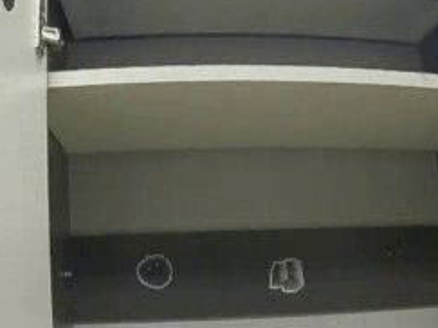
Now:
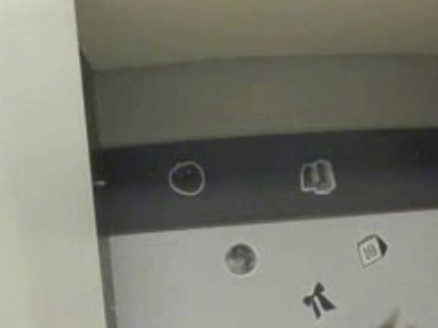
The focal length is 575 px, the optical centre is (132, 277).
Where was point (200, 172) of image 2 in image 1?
[169, 266]
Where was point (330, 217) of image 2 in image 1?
[297, 315]
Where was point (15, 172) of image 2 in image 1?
out of view
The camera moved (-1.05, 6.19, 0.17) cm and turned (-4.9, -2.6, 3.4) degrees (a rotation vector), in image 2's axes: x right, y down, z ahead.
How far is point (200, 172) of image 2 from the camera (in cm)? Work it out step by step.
In image 1: (169, 266)
Lens distortion: too large to triangulate
Depth by eye ≈ 66.0 cm
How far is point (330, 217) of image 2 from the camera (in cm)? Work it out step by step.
In image 1: (297, 315)
Lens distortion: too large to triangulate
Depth by eye ≈ 65.7 cm
